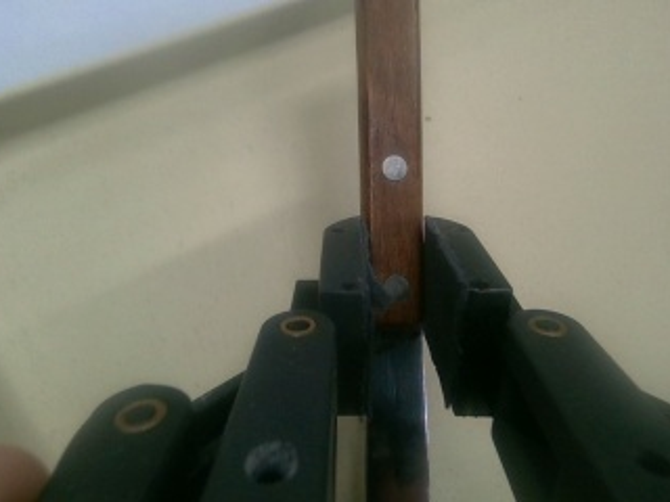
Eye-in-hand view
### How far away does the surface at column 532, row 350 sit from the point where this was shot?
about 67mm

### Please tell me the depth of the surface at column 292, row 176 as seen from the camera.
about 138mm

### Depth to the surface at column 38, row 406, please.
about 109mm

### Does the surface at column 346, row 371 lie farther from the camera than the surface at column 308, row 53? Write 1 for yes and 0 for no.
0

